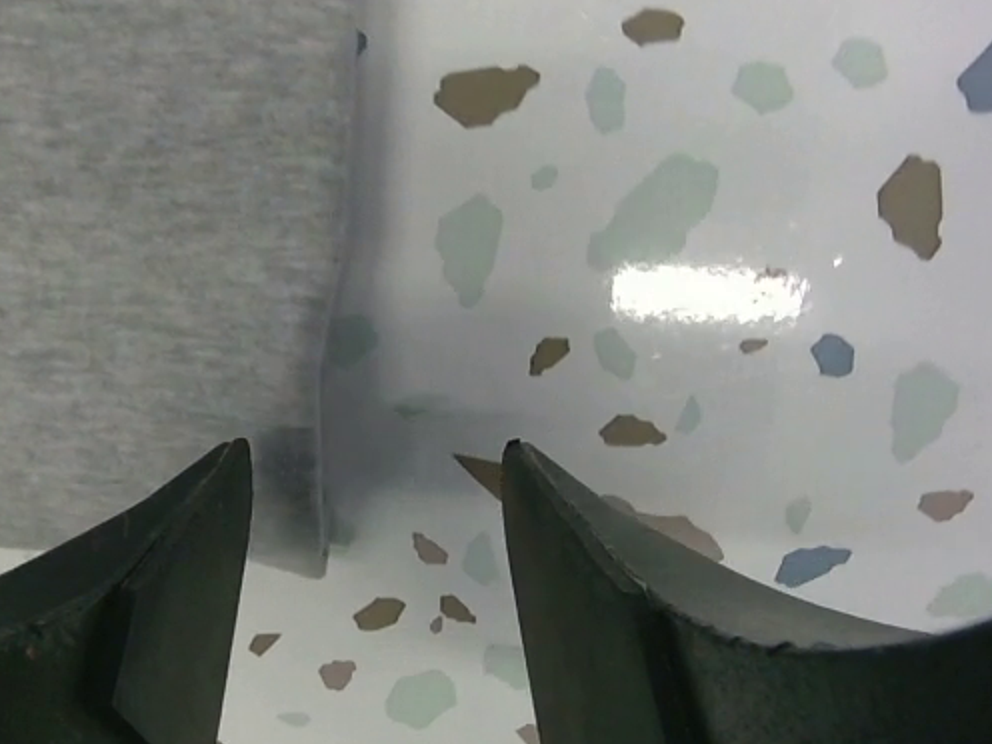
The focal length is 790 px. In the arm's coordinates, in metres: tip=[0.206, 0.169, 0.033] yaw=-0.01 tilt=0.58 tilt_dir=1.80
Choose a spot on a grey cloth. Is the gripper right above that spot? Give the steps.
Grey cloth: pixel (39, 107)
Spot straight below the gripper: (393, 414)
Offset right in the picture ≈ -0.067 m
Offset up in the picture ≈ 0.064 m
Picture right, in the arm's axes = (cos(yaw), sin(yaw)) = (cos(-0.01), sin(-0.01)) = (1.000, -0.010)
Picture up, in the arm's axes = (-sin(yaw), cos(yaw)) = (0.010, 1.000)
Move = offset right × picture right + offset up × picture up = -0.067 × (1.000, -0.010) + 0.064 × (0.010, 1.000) = (-0.066, 0.065) m
Goal = tip + move = (0.206, 0.169) + (-0.066, 0.065) = (0.140, 0.234) m
Length of the move = √((-0.066)² + 0.065²) = 0.093 m
Lined up (within 0.02 m)? 0.093 ≥ 0.02, so no
